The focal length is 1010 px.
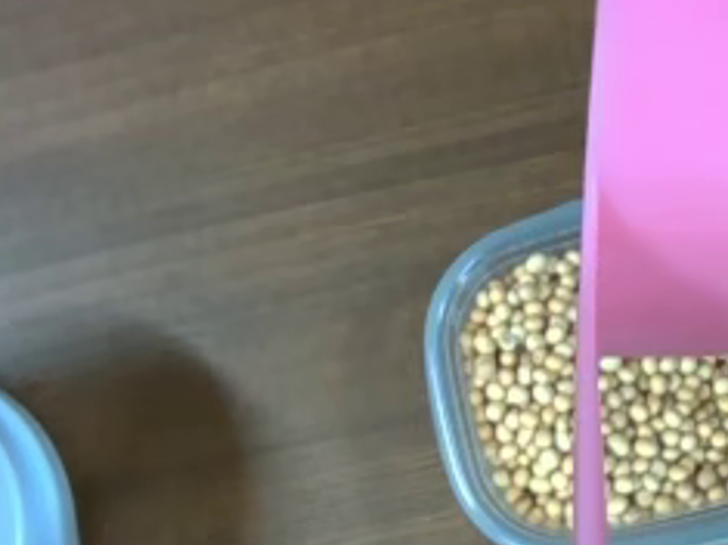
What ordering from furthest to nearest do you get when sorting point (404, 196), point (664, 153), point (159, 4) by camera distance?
point (159, 4) > point (404, 196) > point (664, 153)

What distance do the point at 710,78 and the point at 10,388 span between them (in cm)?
40.3

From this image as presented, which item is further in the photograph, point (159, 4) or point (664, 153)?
point (159, 4)

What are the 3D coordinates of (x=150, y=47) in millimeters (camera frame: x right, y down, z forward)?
(-91, -101, 484)

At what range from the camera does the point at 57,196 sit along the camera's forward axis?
478 mm

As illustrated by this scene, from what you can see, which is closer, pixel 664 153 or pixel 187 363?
pixel 664 153

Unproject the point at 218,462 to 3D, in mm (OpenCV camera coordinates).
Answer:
(-55, 77, 427)

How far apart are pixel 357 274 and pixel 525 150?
8.7cm

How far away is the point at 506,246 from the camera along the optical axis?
0.338m

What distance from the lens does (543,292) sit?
1.112 feet

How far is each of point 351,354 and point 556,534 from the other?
0.435 feet

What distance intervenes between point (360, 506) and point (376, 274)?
0.309 ft

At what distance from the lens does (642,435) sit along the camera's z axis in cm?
32.4

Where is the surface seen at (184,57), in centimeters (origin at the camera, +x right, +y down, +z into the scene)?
(-7.6, -9.6, 47.8)

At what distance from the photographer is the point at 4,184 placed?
48.7 centimetres

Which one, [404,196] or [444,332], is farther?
[404,196]

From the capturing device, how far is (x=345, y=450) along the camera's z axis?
0.412 meters

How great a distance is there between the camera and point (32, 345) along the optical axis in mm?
463

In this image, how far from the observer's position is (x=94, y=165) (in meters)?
0.477

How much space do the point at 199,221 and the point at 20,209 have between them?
83mm

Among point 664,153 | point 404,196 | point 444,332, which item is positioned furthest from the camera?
point 404,196

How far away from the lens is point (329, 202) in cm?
44.1
